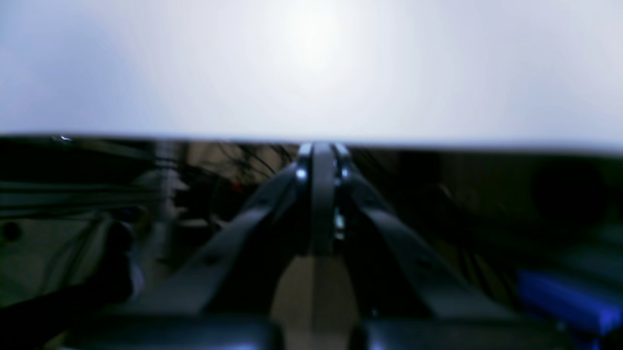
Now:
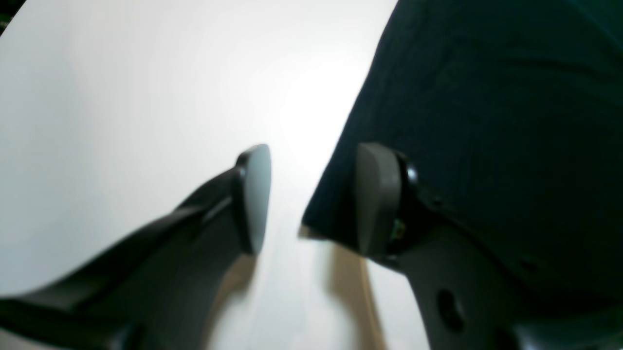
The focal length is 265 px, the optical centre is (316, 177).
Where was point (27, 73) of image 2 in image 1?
out of view
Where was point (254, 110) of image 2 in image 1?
out of view
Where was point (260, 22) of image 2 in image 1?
out of view
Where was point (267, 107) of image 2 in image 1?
out of view
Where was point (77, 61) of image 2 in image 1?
out of view
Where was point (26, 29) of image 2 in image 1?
out of view
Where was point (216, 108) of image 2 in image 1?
out of view
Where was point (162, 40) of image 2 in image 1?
out of view
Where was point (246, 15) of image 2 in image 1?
out of view
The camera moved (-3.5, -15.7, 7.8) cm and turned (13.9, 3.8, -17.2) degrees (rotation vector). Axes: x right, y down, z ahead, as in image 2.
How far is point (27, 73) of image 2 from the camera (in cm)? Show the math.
In image 1: out of view, so can't triangulate
Depth by eye ≈ 15.6 cm
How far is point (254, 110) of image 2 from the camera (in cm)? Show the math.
In image 1: out of view, so can't triangulate
Depth by eye ≈ 15.5 cm
